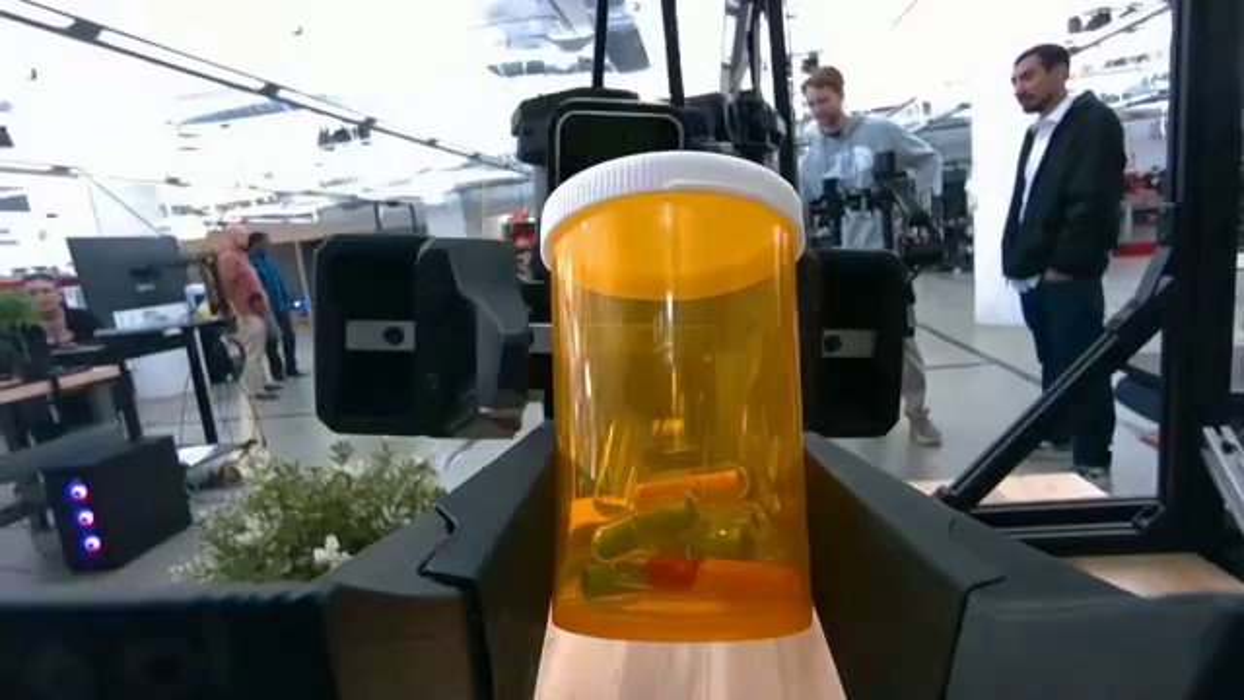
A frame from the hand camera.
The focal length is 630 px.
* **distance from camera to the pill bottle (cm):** 9.1
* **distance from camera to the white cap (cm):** 9.2
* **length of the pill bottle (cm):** 6.8
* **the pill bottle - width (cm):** 3.7
